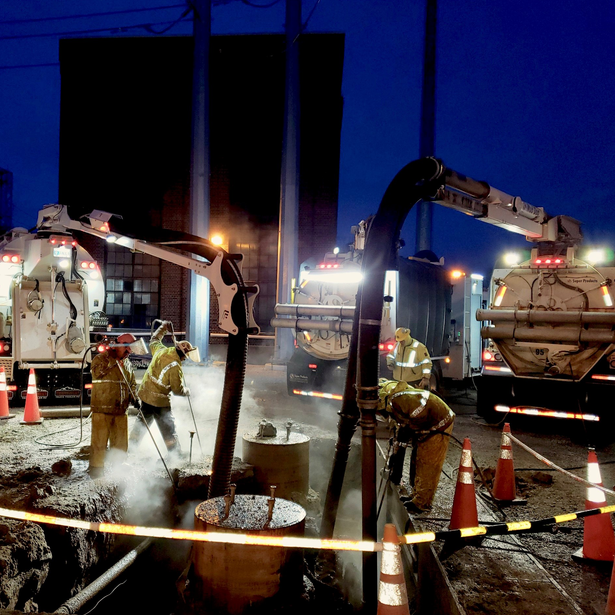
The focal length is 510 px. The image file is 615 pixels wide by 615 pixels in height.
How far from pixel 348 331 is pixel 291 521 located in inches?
203

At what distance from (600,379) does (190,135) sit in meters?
17.9

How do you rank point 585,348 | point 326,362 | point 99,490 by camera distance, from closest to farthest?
point 99,490, point 585,348, point 326,362

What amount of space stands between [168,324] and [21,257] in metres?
4.29

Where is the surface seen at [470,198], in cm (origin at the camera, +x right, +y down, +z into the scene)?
(213, -143, 666)

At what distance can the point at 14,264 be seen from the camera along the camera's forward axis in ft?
32.0

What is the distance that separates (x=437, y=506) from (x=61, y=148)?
70.0ft

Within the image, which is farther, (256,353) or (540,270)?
(256,353)

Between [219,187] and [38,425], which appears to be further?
[219,187]

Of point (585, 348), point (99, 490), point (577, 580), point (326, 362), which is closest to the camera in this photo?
point (577, 580)

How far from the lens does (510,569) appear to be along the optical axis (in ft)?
13.1

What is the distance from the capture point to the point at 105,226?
4.94 m

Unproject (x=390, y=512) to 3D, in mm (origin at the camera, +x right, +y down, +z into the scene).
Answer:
(946, 2333, 5761)

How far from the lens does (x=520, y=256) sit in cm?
939

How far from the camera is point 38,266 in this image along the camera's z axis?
9410 mm

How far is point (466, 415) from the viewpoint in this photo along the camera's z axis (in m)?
10.3

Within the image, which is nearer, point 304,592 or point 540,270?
point 304,592

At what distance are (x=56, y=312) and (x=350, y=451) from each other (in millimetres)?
6029

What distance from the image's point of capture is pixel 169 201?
816 inches

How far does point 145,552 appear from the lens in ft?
17.6

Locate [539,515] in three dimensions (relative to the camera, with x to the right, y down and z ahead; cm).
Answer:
(233, 209, 507)

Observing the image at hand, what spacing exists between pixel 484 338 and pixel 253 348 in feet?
37.5

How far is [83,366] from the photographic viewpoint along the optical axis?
760 centimetres
